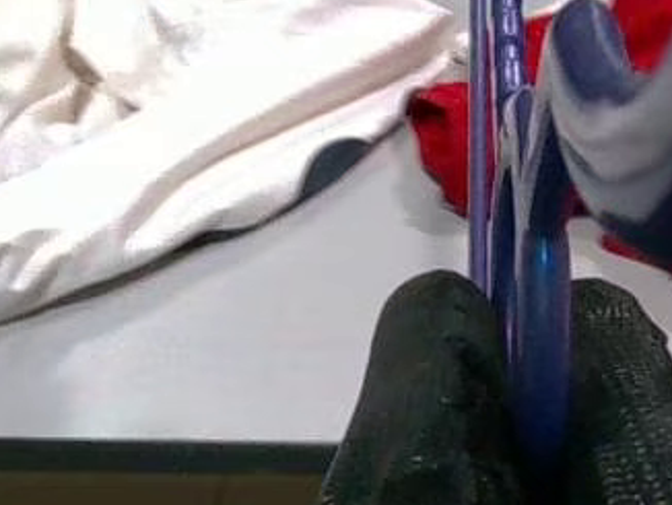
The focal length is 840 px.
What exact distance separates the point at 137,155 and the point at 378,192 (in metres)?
0.102

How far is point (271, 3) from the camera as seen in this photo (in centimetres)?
42.5

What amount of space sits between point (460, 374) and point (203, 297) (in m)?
0.265

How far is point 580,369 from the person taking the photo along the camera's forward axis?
69 mm

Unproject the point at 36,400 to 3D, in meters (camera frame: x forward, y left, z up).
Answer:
(0.290, 0.097, -0.049)

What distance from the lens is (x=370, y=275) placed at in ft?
1.086

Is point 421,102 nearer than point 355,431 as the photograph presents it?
No

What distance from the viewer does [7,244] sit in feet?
1.034

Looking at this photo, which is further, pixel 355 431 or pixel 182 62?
pixel 182 62

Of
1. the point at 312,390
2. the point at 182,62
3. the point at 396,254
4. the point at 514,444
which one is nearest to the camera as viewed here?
the point at 514,444

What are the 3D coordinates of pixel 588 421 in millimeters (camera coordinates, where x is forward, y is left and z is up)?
(63, -19, -13)

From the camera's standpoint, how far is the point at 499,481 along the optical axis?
0.195ft

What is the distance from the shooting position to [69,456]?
27.7 cm

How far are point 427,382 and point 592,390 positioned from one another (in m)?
0.013

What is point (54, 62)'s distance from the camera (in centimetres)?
43.1

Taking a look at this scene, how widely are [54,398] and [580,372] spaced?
252 millimetres

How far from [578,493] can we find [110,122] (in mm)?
387

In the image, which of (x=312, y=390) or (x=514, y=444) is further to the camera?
(x=312, y=390)

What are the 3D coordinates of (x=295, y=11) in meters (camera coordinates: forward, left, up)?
(0.421, 0.019, 0.117)

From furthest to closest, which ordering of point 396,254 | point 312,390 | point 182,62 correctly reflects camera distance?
point 182,62 → point 396,254 → point 312,390

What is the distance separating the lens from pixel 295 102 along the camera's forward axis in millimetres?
390

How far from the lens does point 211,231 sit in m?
0.358

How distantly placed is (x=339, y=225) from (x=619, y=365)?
0.293m
